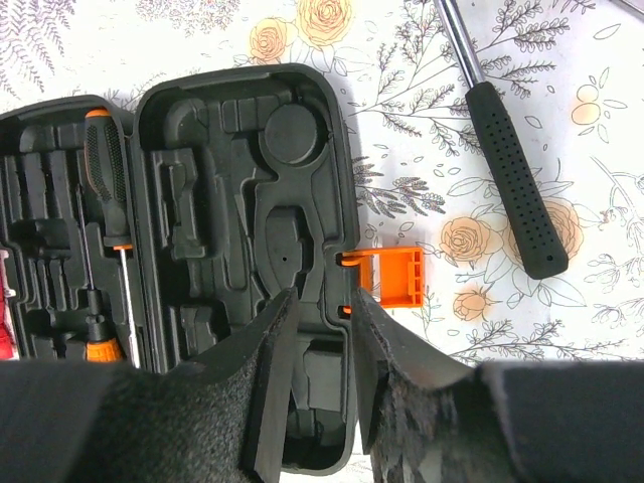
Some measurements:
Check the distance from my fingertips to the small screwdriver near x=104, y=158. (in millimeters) 207 mm
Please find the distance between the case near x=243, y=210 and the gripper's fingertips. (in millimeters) 125 mm
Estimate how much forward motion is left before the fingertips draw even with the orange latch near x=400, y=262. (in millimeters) 64 mm
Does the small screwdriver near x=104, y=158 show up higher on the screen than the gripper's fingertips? yes
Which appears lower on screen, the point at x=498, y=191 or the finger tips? the finger tips
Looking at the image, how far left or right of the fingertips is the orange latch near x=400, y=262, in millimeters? 46 mm right
